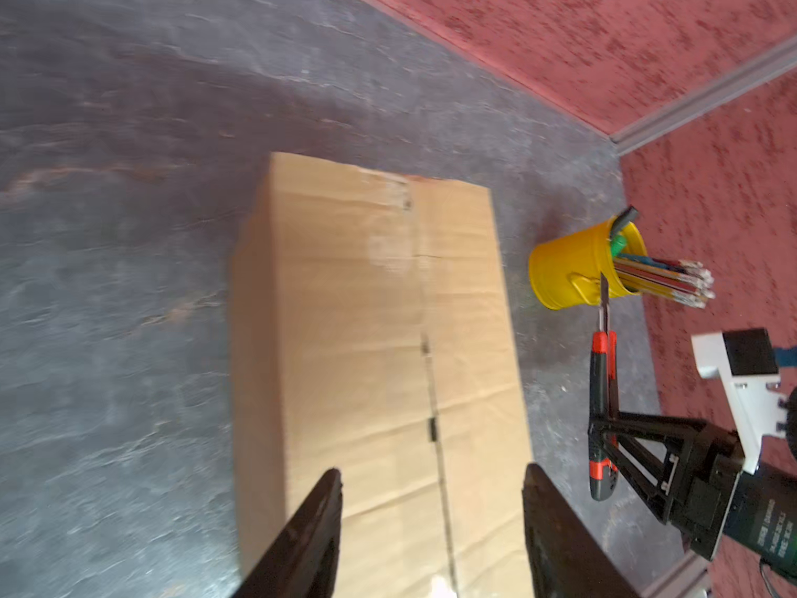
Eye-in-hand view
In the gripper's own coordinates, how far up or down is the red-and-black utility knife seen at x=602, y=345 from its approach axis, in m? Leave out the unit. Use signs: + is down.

0.103

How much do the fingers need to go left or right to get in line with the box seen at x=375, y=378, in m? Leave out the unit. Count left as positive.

0.024

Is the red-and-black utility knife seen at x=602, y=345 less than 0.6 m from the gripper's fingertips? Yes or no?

Yes.

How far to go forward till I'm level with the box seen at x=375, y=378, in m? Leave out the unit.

0.062

